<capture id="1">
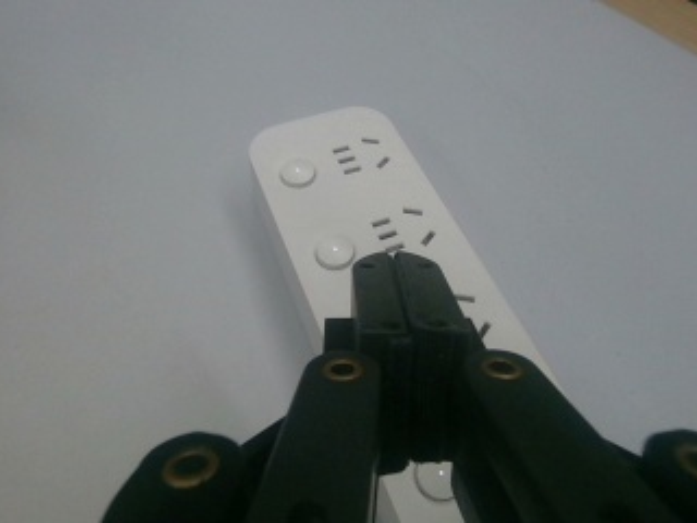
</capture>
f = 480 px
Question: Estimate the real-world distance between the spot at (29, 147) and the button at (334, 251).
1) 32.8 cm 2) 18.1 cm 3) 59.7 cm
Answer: 2)

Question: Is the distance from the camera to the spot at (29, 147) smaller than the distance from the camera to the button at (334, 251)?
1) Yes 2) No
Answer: 2)

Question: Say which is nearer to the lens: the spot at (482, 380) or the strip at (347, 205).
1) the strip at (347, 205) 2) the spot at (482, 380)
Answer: 2)

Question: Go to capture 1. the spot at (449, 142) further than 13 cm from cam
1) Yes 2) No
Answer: 1)

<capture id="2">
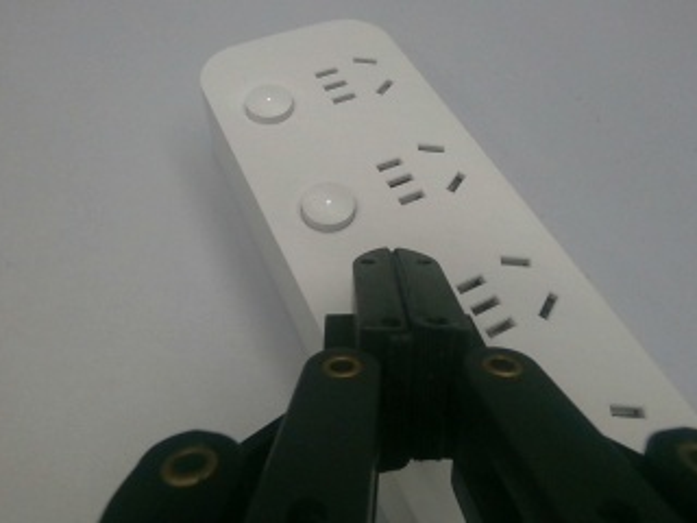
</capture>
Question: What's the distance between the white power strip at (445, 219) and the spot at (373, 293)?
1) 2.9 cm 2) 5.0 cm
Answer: 2)

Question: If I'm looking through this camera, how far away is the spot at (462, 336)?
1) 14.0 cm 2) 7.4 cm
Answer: 2)

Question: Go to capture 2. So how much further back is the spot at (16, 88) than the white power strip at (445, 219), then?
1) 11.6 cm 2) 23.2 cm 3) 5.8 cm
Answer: 3)

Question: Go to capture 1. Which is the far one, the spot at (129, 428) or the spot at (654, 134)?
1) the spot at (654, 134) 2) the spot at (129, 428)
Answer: 1)

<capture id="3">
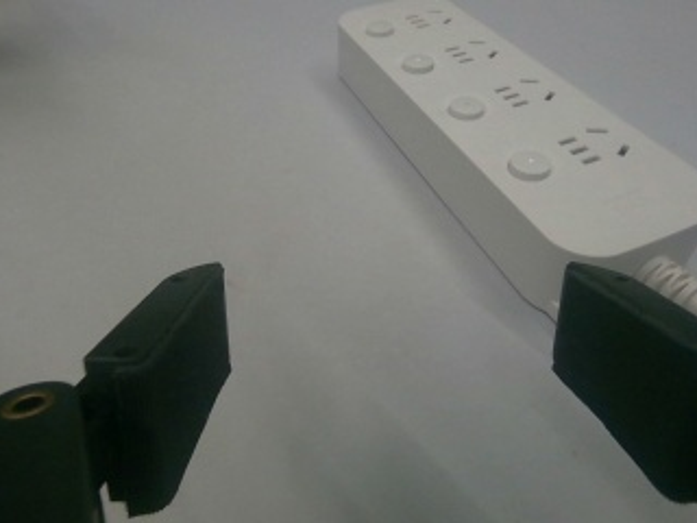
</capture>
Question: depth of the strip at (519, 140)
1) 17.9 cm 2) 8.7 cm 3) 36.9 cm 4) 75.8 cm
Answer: 1)

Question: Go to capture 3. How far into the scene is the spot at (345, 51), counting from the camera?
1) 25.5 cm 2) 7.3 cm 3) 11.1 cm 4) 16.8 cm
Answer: 1)

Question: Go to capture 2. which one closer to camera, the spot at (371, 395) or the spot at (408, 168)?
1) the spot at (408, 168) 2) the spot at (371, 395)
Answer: 2)

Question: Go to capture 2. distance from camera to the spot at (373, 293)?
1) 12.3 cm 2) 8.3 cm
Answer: 2)

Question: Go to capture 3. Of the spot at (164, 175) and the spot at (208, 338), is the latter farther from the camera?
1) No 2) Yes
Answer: 1)

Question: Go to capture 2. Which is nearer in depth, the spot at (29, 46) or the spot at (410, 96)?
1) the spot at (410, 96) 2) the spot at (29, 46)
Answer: 1)

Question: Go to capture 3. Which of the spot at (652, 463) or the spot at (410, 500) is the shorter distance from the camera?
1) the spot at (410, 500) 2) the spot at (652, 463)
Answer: 2)

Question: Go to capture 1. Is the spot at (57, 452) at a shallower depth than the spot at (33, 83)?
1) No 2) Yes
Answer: 2)

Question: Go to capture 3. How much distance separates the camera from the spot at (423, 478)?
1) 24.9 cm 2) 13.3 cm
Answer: 2)

